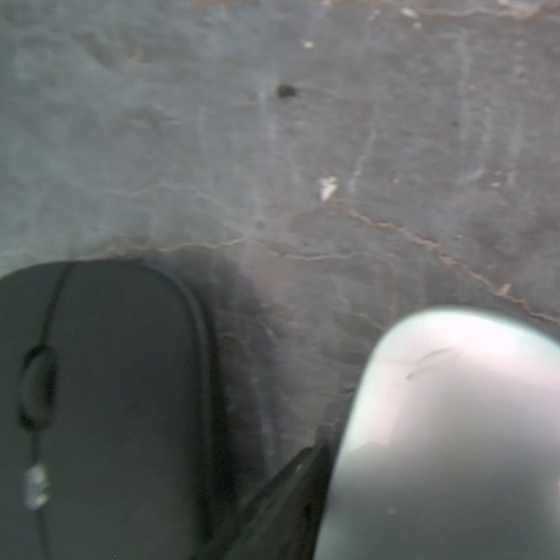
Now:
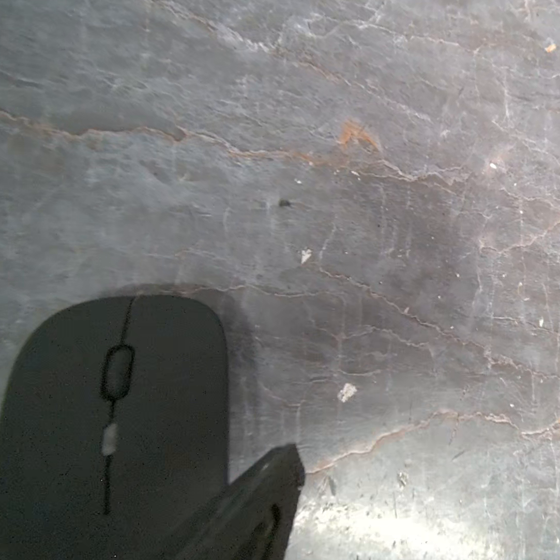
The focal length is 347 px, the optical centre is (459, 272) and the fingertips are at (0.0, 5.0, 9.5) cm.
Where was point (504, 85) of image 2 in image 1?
out of view
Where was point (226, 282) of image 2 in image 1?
[216, 233]
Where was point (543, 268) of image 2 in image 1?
out of view
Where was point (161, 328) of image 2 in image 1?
[97, 318]
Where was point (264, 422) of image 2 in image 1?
[287, 441]
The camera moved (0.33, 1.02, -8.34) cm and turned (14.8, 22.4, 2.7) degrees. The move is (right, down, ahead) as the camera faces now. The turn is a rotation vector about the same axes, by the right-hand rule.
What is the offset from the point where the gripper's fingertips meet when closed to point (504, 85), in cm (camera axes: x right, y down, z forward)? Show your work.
Match in image 1: out of view, so can't triangulate
Depth by eye ≈ 20.3 cm
Right of the camera ≈ 2.6 cm
Down from the camera ≈ -10.3 cm
From the fingertips = (right, down, depth) − fingertips = (2.6, -10.3, 20.3) − (0.0, 5.0, 9.5) = (2.6, -15.3, 10.8) cm
Between the fingers? no
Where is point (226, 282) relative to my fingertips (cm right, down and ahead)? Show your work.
Match in image 1: (216, 233)
Lens distortion: small
Corrected for the turn = (216, 233) rotated by (-14.8, -22.4, -2.7) degrees = (-89, 350)
Disparity in x = -89 − 226 = -315 px
Pixels from centre = -89 − 459 = -548 px
Depth = (focal length × move right − pixels from centre × move ahead) ÷ disparity = (347 × 0.33 − (-548) × (-8.34)) ÷ (-315) = (114.51 − 4570.32) ÷ (-315) = -4455.81 ÷ (-315) = 14.1 cm
Right of the camera = (x − centre x) × depth ÷ focal length = (226 − 459) × 14.1 ÷ 347 = -9.5 cm
Down from the camera = (y − centre y) × depth ÷ focal length = (282 − 272) × 14.1 ÷ 347 = 0.4 cm
From the fingertips = (right, down, depth) − fingertips = (-9.5, 0.4, 14.1) − (0.0, 5.0, 9.5) = (-9.5, -4.6, 4.6) cm
Between the fingers? no
